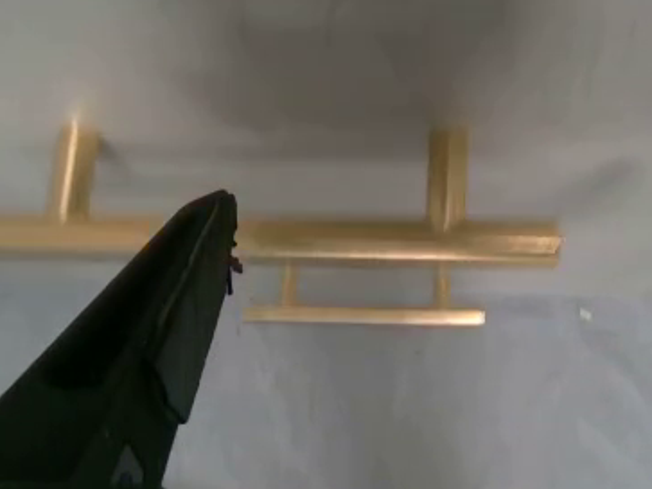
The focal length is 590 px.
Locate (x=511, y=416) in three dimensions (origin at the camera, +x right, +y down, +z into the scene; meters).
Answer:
(0.169, 0.157, 0.523)

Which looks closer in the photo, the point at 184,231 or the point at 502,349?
the point at 184,231

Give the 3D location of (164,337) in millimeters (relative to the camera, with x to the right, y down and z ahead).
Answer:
(-22, 13, 89)

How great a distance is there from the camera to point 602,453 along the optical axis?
50.7cm

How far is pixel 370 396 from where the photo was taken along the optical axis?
55.1 centimetres

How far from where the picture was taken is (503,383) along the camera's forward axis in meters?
0.526

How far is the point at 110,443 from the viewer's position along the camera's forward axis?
0.247 ft

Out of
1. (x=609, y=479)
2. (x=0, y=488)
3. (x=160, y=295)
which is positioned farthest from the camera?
(x=609, y=479)

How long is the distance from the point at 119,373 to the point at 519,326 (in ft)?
1.624

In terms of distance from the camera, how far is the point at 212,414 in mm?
589

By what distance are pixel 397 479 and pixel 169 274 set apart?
19.87 inches

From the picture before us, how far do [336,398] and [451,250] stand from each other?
1.325ft

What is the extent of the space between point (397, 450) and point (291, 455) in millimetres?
99

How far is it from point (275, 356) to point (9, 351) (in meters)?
0.276

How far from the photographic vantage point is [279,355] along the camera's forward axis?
57.7 centimetres

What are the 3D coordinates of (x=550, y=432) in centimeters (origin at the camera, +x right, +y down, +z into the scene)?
(20.4, 17.2, 51.6)

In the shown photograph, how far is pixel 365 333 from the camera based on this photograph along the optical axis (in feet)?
1.825

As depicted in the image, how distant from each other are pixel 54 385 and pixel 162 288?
2.0 cm

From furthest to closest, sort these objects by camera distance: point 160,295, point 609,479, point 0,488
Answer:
point 609,479
point 160,295
point 0,488

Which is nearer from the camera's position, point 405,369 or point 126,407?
point 126,407

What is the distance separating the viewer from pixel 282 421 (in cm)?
56.9

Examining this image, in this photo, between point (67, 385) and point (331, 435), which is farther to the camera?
point (331, 435)

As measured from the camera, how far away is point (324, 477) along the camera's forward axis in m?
0.559
